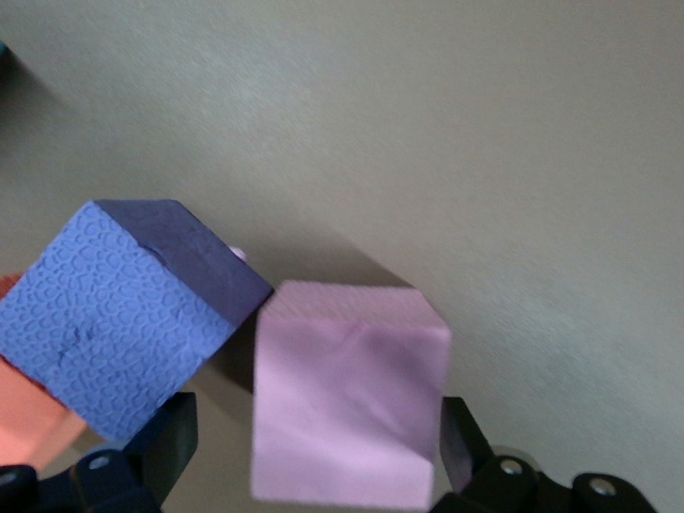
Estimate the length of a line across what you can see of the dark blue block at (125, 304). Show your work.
True size ≈ 8.0 cm
Edges: (48, 389), (201, 223)
Size in pixels = √((201 − 48)² + (389 − 223)²) = 226 px
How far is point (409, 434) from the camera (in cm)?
13.3
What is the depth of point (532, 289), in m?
0.19
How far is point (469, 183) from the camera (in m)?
0.18
